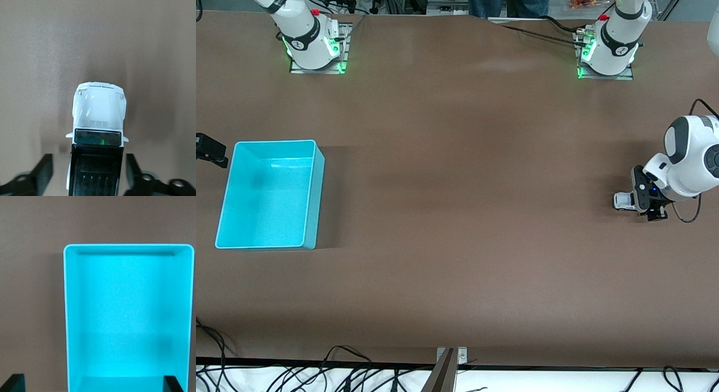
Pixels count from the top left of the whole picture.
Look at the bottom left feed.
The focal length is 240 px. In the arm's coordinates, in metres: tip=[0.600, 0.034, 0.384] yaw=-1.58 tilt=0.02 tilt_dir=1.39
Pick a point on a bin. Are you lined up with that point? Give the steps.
Bin: at (68, 331)
Spot straight below the gripper: (108, 302)
Offset right in the picture ~ -0.077 m
Offset up in the picture ~ -0.044 m
Picture right, in the arm's axes = (cos(yaw), sin(yaw)) = (cos(-1.58), sin(-1.58)) = (-0.009, -1.000)
Picture up, in the arm's axes = (-sin(yaw), cos(yaw)) = (1.000, -0.009)
Move = offset right * picture right + offset up * picture up = -0.077 * (-0.009, -1.000) + (-0.044) * (1.000, -0.009) = (-0.043, 0.077) m
Target = tip + move = (0.600, 0.034) + (-0.043, 0.077) = (0.557, 0.111) m
Distance to move = sqrt((-0.043)**2 + 0.077**2) = 0.088 m
Lined up (within 0.02 m)? 0.088 >= 0.02, so no
